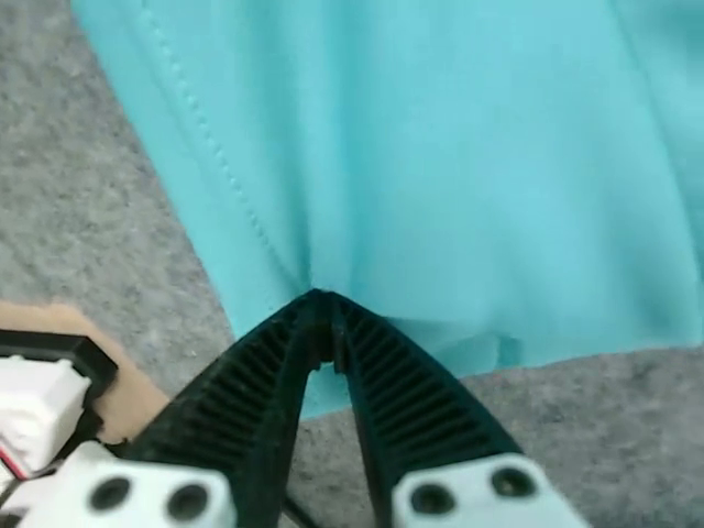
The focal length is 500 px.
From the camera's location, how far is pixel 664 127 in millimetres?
87

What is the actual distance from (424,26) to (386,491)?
76mm

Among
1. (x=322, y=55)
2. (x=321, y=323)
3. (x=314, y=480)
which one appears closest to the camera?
(x=322, y=55)

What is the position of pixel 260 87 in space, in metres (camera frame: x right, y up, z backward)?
(-0.016, 0.032, -0.095)

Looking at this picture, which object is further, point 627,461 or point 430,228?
point 627,461

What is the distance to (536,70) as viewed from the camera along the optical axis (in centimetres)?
8.6

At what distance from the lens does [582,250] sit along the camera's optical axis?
0.101 meters

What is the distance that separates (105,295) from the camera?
0.128 m

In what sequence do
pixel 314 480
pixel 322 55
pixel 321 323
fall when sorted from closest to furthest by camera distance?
pixel 322 55
pixel 321 323
pixel 314 480

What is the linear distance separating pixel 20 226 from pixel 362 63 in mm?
90

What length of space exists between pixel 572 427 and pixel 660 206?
0.063m

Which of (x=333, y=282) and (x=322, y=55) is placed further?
(x=333, y=282)

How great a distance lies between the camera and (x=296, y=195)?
0.344 feet

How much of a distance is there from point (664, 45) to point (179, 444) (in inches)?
4.05

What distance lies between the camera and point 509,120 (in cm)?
9.2

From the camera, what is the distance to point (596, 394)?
0.396ft

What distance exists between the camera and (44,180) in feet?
0.366

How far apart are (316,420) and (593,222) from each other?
8.8 centimetres

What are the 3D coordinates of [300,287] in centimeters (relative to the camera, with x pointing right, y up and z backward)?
(-1.1, -0.7, -11.7)

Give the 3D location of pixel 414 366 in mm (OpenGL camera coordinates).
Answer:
(14, -22, -100)

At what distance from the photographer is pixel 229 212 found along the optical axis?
10.9cm

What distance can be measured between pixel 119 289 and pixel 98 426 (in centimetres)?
6.2
